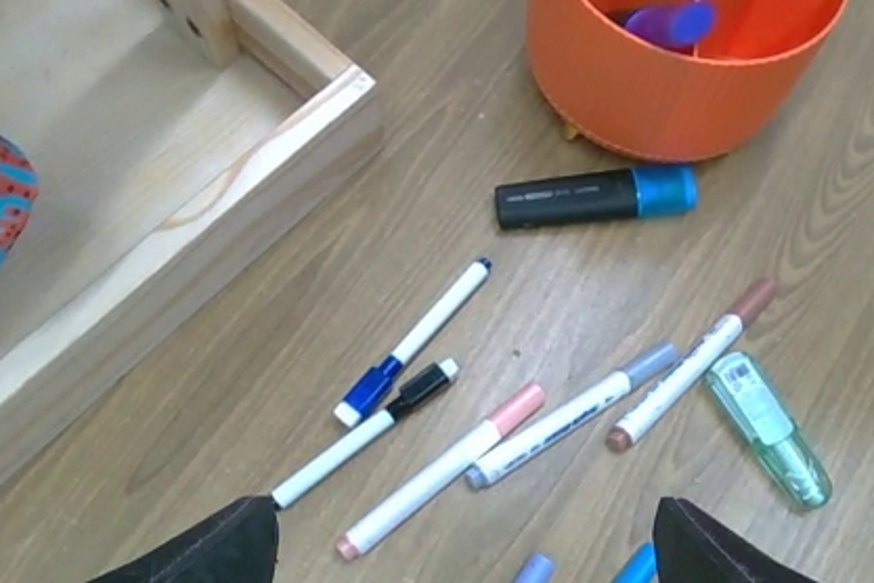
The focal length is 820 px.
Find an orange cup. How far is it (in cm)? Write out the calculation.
Location: (652, 103)
Edge pixels: (529, 30), (831, 30)
Size in pixels = 831 - 529 = 302 px
Real size: about 14.4 cm
Depth = focal length * real size / size in pixels = 820 * 14.4 / 302 = 39.1 cm
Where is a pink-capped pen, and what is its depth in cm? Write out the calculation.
Location: (392, 512)
Edge pixels: (342, 554), (541, 388)
Size in pixels = sqrt((541 - 342)^2 + (554 - 388)^2) = 259 px
Real size: about 12.3 cm
Depth = focal length * real size / size in pixels = 820 * 12.3 / 259 = 38.9 cm
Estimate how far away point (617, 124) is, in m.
0.408
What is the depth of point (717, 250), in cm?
44.2
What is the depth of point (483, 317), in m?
0.422
